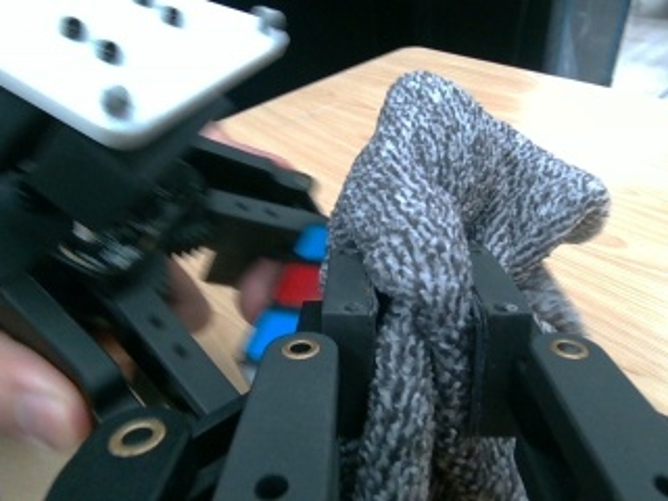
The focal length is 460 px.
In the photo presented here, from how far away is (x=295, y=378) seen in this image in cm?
6.3

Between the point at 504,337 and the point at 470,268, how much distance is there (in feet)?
0.05

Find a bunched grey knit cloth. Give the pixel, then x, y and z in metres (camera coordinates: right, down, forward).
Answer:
[451,209], at (0.023, -0.008, 0.086)

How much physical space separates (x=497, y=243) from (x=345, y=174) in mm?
299

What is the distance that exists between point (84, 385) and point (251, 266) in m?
0.07

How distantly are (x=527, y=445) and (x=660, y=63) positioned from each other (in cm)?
263.3

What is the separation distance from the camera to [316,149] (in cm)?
44.3

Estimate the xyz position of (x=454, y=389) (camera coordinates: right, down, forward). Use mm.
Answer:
(21, 24, 77)

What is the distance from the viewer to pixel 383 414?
73 millimetres

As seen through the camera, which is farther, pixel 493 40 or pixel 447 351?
pixel 493 40

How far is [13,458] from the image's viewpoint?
23.2 centimetres

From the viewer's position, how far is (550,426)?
0.06 m

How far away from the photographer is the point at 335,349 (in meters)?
0.07

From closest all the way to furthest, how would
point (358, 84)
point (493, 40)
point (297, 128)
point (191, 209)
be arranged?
1. point (191, 209)
2. point (297, 128)
3. point (358, 84)
4. point (493, 40)

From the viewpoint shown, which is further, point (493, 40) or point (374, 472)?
point (493, 40)

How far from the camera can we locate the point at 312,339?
7.2 cm

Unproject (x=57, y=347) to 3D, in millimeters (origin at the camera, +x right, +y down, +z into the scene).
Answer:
(-62, 22, 107)

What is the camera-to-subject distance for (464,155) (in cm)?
9.7
